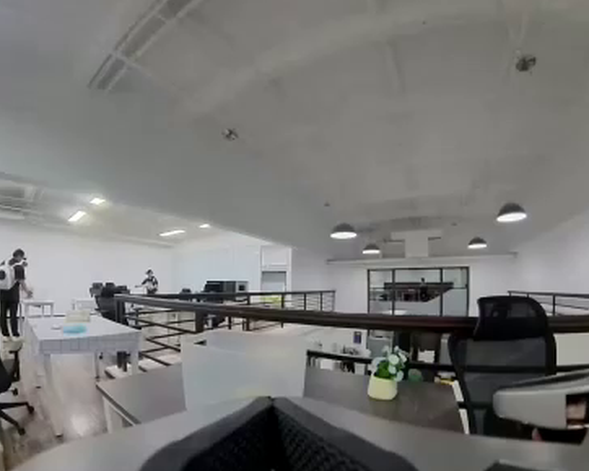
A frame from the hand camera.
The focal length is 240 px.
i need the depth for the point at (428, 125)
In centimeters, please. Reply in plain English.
The estimated depth of the point at (428, 125) from the camera is 350.0cm.
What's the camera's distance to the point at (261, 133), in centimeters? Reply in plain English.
The estimated depth of the point at (261, 133) from the camera is 383.6cm.
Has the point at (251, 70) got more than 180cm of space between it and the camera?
Yes.
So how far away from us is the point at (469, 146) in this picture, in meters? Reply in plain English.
From where the picture was taken, the point at (469, 146) is about 3.724m away.
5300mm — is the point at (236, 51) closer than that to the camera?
Yes.
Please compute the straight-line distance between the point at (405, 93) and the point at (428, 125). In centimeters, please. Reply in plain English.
A string stretched from the point at (405, 93) to the point at (428, 125) would measure 78.1cm.
